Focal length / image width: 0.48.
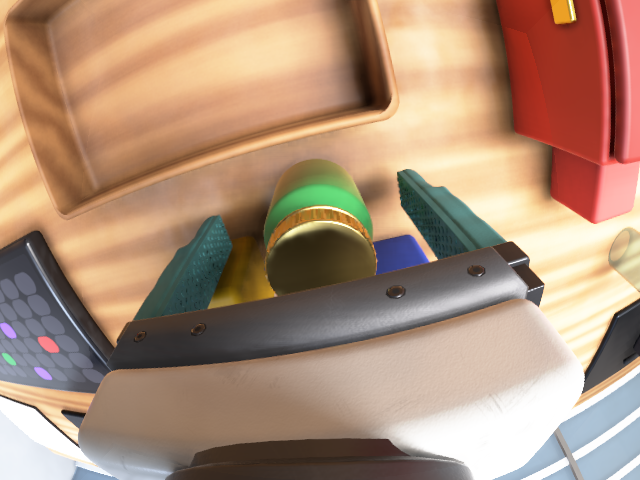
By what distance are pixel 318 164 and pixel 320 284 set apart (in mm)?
78

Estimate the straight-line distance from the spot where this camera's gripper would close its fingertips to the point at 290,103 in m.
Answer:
0.067

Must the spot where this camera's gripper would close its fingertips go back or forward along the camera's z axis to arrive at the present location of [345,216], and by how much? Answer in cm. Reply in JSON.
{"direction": "back", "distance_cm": 5.9}

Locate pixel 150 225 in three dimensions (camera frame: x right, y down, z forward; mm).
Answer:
(-130, -11, 210)

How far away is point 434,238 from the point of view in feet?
0.417

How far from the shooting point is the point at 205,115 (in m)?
0.172

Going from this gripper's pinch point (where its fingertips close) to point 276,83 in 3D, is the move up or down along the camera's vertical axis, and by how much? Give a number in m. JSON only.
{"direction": "up", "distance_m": 0.075}

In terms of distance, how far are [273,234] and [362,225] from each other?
0.039 m

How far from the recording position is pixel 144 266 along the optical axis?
22.7cm

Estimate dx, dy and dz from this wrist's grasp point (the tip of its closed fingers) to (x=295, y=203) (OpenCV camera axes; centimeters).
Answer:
(-0.5, 0.2, -4.8)

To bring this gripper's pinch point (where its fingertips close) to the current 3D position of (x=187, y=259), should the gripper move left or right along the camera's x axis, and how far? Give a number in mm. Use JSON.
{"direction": "left", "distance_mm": 58}

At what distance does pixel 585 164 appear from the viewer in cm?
15.3

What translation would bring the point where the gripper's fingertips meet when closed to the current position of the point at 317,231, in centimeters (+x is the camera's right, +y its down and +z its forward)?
(0.5, 1.5, -6.7)

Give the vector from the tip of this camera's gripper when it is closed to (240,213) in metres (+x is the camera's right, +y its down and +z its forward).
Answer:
(-0.050, 0.000, 0.025)

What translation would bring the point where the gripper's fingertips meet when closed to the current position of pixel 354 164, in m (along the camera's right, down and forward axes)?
(0.029, -0.031, 0.012)

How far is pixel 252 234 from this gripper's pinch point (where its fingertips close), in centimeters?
5.6

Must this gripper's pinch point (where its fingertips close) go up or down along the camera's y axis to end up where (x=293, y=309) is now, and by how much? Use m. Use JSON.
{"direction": "down", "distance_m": 0.035}

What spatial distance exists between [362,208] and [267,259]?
0.052 metres

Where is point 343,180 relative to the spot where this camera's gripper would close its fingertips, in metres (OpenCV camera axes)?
(0.018, -0.013, -0.026)

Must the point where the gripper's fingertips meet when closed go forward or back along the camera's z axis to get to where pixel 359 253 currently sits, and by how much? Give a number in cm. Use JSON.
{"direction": "back", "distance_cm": 6.1}
